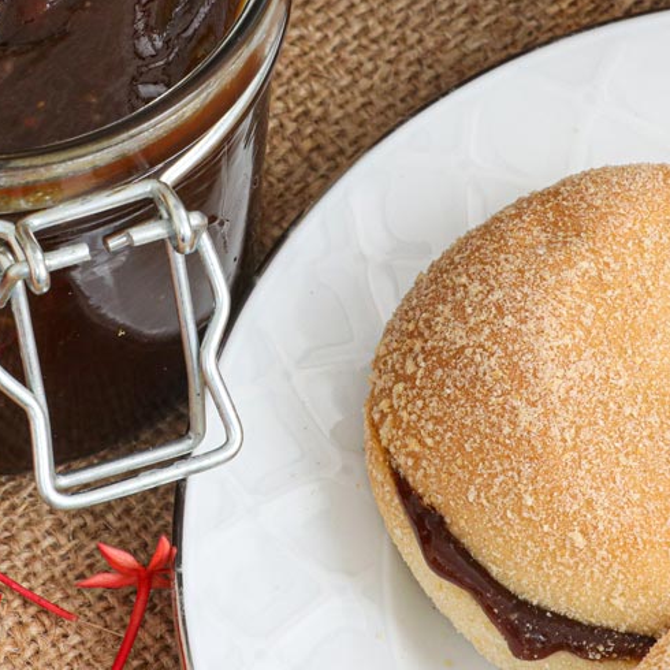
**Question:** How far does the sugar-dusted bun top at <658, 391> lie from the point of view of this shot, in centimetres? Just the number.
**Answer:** 41.3

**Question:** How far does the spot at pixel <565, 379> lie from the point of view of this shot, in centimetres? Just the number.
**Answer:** 41.4

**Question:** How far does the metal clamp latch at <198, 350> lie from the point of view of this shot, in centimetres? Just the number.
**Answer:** 38.6

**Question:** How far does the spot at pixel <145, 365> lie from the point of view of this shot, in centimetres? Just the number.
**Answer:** 43.6

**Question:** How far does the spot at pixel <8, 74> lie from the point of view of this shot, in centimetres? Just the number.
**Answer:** 38.4

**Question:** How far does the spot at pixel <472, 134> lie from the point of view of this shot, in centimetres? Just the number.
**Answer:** 47.5

